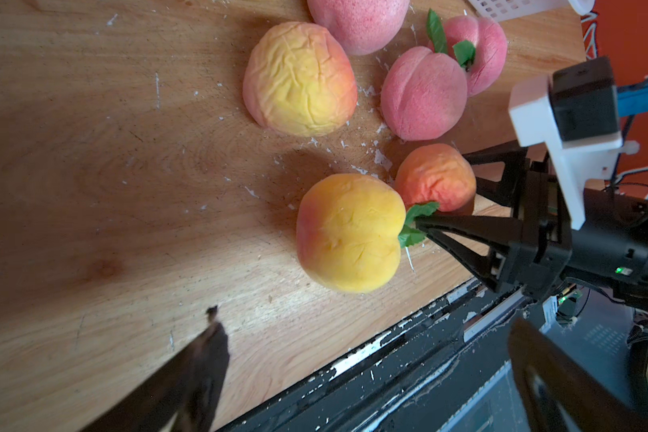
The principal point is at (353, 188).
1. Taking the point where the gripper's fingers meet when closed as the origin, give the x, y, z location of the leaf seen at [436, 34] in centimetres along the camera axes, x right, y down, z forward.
(6.6, -17.0, 13.5)
